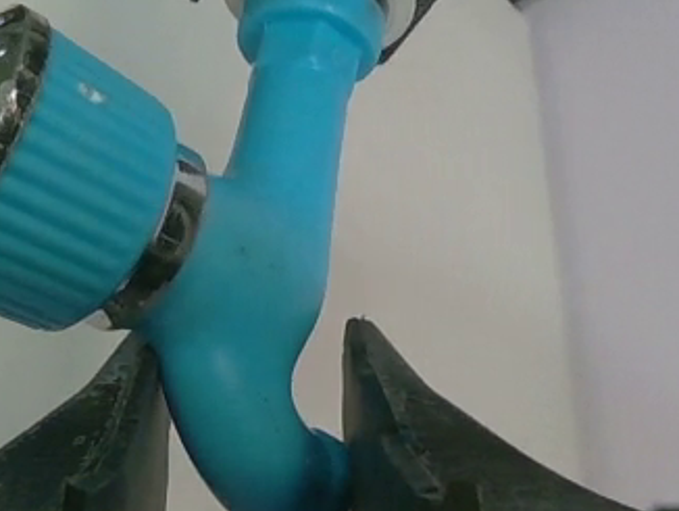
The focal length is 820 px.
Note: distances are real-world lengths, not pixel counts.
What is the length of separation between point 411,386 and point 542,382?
685 mm

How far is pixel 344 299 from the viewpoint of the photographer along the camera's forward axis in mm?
539

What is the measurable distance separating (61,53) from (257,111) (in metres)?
0.05

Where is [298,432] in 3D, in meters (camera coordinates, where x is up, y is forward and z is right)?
(-0.027, 0.125, -0.006)

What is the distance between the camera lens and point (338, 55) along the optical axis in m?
0.15

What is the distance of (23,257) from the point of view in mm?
95

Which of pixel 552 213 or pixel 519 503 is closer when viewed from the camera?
pixel 519 503

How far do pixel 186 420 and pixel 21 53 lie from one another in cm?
5.7

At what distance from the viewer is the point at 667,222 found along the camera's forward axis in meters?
0.81

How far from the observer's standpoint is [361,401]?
0.12 m

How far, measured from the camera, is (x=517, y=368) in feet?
2.39

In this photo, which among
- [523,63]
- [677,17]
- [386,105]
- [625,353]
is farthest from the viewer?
[523,63]

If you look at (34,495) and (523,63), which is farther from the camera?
(523,63)

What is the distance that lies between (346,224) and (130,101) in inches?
18.03

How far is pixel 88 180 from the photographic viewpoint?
97 mm

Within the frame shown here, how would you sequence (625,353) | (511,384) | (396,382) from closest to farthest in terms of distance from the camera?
(396,382), (511,384), (625,353)

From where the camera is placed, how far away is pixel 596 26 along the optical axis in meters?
0.92

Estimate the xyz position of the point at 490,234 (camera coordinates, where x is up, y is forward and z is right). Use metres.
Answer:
(0.019, 0.750, 0.135)

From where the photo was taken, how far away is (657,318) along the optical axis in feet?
2.58

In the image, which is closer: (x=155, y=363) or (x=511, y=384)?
(x=155, y=363)

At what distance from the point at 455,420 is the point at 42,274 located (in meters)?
0.05

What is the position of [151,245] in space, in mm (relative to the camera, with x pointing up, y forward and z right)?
(1, 106, -25)

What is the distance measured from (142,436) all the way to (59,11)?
0.35 m
